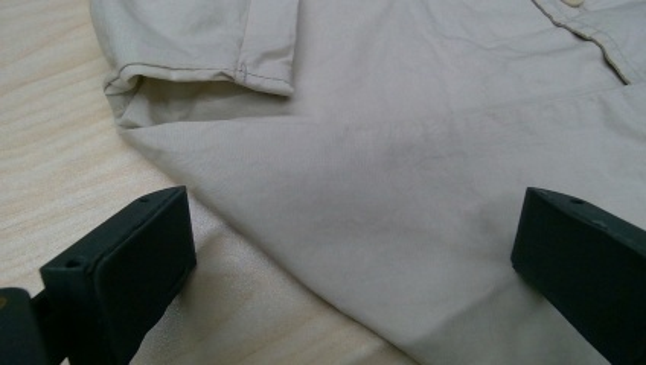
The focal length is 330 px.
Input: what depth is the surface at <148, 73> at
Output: Around 10.0 centimetres.
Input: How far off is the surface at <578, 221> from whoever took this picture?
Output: Around 6.6 centimetres.
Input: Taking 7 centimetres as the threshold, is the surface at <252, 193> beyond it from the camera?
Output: Yes.
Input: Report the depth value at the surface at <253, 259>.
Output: Around 9.7 centimetres.
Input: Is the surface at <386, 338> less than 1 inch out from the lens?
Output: No.
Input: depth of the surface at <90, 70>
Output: Around 13.0 centimetres.
